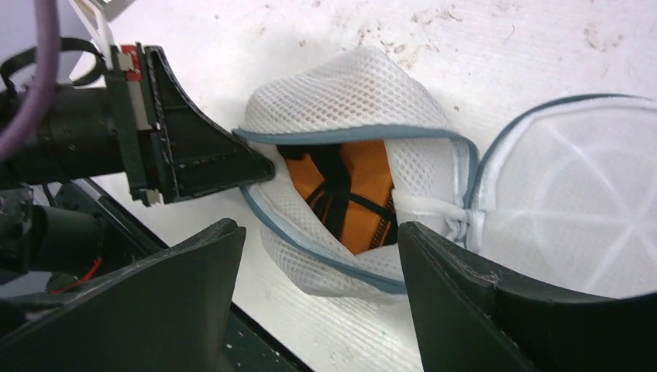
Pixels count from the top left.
What is the depth value of the surface at (320, 103)?
=> Maybe 7.6in.
What's the distance from my viewpoint to the surface at (233, 353)?
=> Around 10.7in.
Going by depth from the camera, is the surface at (216, 284) the nearer one relative to the surface at (588, 203)? True or false?
=> True.
How far does the camera sit from the surface at (213, 236)?
=> Roughly 4.7in.
Tell me the distance between the surface at (588, 203) and the surface at (216, 284).
=> My estimate is 8.7in.
Find the distance between the surface at (341, 43) and the camera.
=> Around 12.4in.
i need the depth for the surface at (519, 203)
=> It's 8.7in away.
